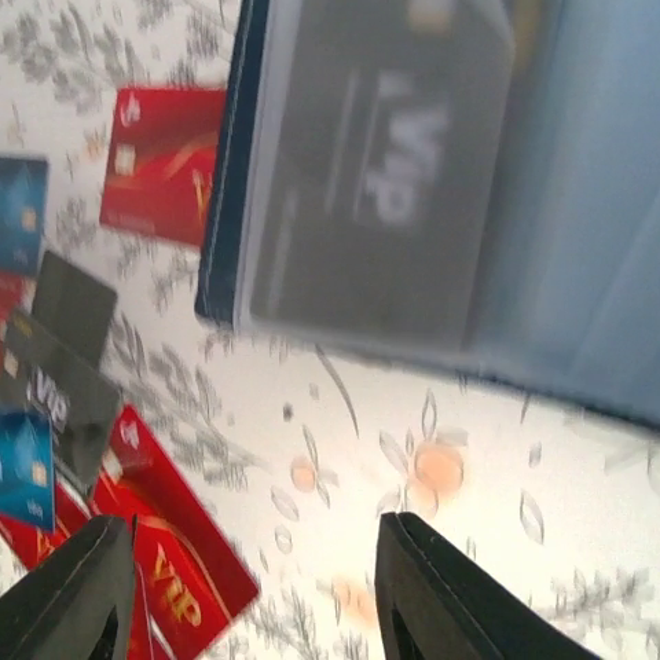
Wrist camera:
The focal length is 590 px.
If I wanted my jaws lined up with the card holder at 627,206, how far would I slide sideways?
It's 7.6 cm to the right.
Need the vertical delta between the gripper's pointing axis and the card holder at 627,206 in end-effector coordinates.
I'd say 4.3 cm up.
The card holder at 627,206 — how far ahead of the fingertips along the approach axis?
5.4 cm or so.
